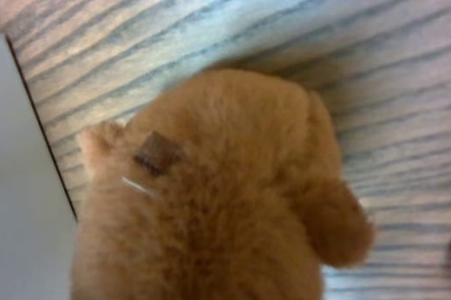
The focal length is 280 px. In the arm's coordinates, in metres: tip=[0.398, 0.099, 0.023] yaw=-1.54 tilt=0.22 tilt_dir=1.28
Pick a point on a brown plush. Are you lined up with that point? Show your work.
Brown plush: at (209, 237)
Going straight down, the gripper lands at: (209, 209)
Error right in the image ≈ 0.009 m
Error up in the image ≈ 0.029 m, ignoring height (the point only appears below the landing spot because of the viewpoint)
Image right, in the arm's axes = (cos(yaw), sin(yaw)) = (cos(-1.54), sin(-1.54)) = (0.031, -1.000)
Image up, in the arm's axes = (-sin(yaw), cos(yaw)) = (1.000, 0.031)
Move = error right * image right + error up * image up = 0.009 * (0.031, -1.000) + 0.029 * (1.000, 0.031) = (0.029, -0.008) m
Target = tip + move = (0.398, 0.099) + (0.029, -0.008) = (0.427, 0.091) m
Length of the move = sqrt(0.029^2 + (-0.008)^2) = 0.030 m
Lined up (within 0.02 m)? 0.030 >= 0.02, so no
